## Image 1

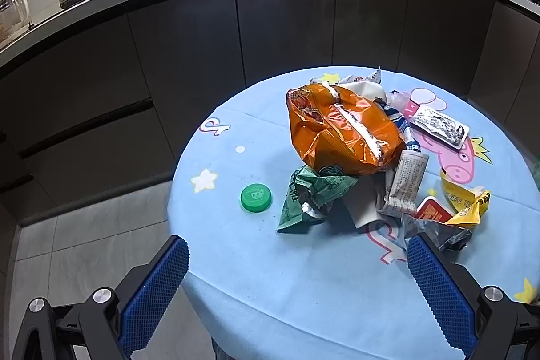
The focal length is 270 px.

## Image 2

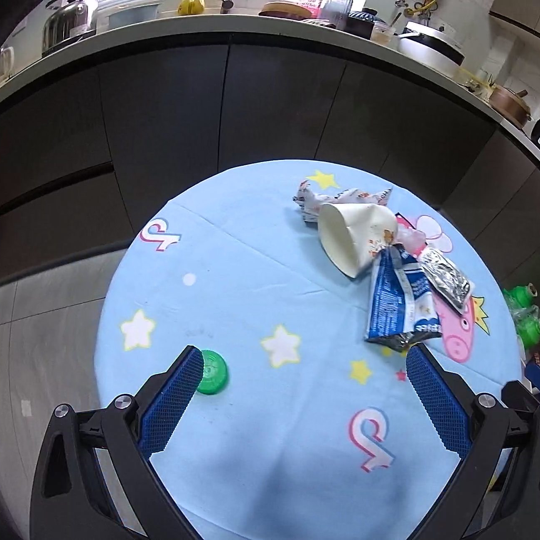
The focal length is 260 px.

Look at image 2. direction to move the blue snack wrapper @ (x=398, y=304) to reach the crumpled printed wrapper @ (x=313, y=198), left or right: left
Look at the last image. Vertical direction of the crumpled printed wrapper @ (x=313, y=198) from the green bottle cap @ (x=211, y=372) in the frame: up
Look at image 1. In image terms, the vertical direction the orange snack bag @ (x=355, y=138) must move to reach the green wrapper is down.
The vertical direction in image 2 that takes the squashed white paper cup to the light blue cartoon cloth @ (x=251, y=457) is down.
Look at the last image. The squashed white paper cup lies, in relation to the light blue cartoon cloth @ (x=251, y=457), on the right side of it in the image.
